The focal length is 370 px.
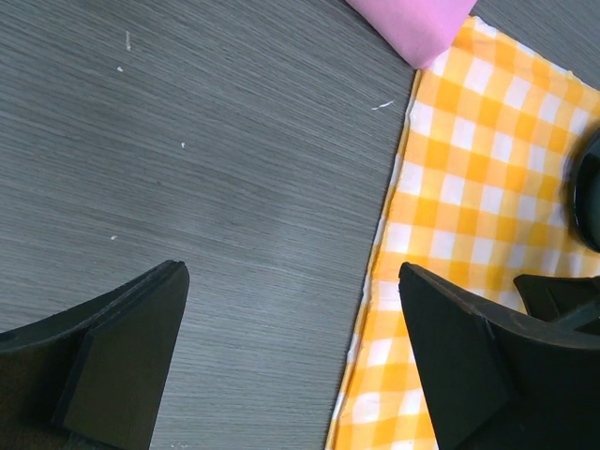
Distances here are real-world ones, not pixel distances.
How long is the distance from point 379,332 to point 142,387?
0.238 meters

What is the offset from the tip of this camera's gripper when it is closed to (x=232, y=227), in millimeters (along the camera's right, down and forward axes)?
(-44, -18, 106)

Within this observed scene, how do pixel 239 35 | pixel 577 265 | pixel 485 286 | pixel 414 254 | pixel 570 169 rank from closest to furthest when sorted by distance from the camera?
pixel 239 35, pixel 414 254, pixel 485 286, pixel 570 169, pixel 577 265

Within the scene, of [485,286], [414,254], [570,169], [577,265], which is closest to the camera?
[414,254]

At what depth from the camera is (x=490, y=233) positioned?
35.3cm

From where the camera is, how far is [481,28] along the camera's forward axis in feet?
1.032

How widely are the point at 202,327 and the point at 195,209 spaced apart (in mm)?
82

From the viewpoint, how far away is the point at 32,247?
21.0 centimetres

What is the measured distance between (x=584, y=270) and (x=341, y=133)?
352 millimetres

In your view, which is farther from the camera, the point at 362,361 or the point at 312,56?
the point at 362,361

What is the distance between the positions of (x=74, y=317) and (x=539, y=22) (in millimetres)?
450

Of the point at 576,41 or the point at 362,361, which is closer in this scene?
the point at 362,361

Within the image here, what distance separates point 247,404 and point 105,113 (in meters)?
0.223

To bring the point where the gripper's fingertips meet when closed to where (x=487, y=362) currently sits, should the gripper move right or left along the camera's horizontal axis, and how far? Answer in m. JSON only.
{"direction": "right", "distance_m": 0.045}

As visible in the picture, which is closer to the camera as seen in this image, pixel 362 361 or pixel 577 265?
pixel 362 361

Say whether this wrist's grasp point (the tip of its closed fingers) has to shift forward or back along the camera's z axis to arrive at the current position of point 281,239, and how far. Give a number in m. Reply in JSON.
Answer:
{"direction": "forward", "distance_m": 0.122}

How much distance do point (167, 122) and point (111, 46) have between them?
5.1 centimetres

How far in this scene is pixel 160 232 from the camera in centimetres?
23.7

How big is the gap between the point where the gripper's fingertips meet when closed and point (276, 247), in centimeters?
12.2

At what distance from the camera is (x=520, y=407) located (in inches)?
2.76

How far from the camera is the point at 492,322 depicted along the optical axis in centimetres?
8.5

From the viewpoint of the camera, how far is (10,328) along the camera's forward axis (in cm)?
21.0

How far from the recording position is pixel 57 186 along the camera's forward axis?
21.1 cm

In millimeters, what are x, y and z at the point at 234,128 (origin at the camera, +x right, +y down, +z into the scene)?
(-45, -66, 249)

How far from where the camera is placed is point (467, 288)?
1.145ft

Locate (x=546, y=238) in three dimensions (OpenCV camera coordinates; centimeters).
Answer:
(26.1, 1.2, 38.7)

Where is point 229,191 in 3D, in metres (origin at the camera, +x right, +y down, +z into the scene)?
(-0.049, -0.024, 0.252)
